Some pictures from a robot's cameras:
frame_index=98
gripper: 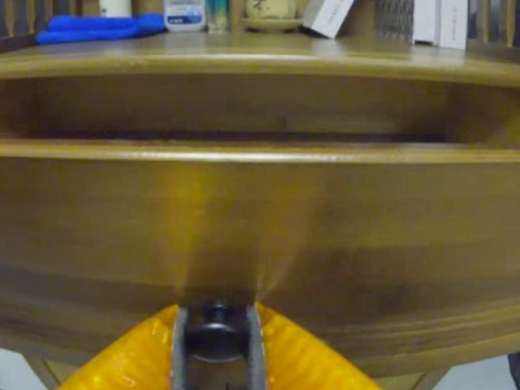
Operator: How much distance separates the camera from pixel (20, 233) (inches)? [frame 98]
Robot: 5.4 inches
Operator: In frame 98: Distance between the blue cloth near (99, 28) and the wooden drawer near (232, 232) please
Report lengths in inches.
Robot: 16.4 inches
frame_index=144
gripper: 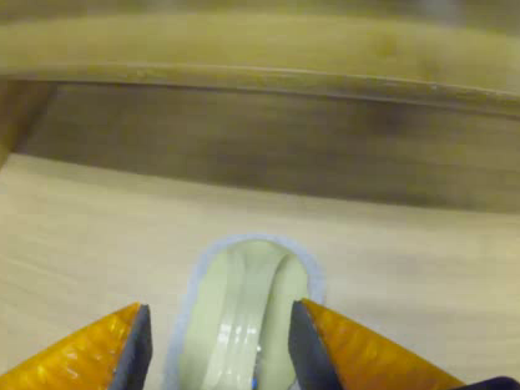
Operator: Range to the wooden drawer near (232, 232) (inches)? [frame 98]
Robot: 5.3 inches
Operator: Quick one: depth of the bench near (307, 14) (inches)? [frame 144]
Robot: 7.2 inches
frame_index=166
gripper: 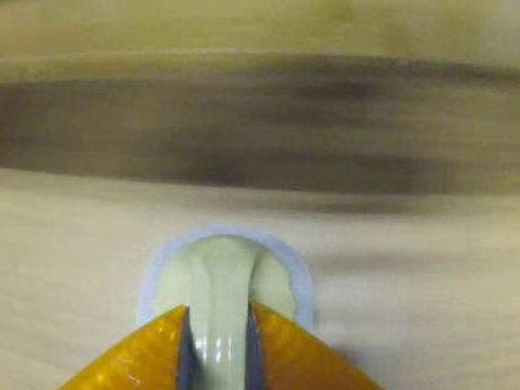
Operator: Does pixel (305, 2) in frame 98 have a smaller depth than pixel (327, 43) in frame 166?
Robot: no
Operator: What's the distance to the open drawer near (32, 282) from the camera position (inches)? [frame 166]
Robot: 8.2 inches
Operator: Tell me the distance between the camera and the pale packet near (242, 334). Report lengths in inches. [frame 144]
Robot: 8.2 inches
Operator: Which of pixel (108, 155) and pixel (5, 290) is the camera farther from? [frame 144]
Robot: pixel (108, 155)
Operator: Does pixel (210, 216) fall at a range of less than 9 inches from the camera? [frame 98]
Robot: yes
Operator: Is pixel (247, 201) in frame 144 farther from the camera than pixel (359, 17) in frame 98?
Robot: no
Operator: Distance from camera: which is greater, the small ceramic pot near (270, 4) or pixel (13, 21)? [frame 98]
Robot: the small ceramic pot near (270, 4)
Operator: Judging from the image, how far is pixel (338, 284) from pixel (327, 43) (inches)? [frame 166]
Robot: 5.6 inches
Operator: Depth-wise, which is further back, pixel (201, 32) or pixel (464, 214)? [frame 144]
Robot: pixel (464, 214)
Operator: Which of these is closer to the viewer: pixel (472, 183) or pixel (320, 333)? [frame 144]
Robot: pixel (320, 333)
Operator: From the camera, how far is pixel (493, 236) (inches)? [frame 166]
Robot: 8.3 inches
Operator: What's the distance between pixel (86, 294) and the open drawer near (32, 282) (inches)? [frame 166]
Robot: 1.5 inches
